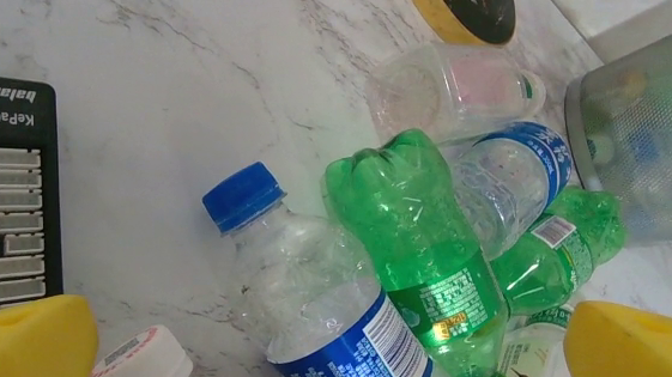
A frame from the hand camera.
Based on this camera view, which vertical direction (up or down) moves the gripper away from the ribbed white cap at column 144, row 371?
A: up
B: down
A: up
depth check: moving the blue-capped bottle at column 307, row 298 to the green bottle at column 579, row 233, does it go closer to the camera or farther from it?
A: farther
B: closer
A: farther
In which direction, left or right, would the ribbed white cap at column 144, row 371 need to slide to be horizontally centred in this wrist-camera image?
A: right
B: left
A: right
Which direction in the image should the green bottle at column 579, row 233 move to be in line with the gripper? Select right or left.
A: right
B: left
B: left
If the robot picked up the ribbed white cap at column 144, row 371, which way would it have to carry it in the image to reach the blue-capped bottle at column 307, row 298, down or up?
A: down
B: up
B: up
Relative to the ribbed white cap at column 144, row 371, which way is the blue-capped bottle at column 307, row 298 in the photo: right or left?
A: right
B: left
A: right
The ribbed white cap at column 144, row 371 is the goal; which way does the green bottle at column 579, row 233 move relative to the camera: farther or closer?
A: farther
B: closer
B: closer
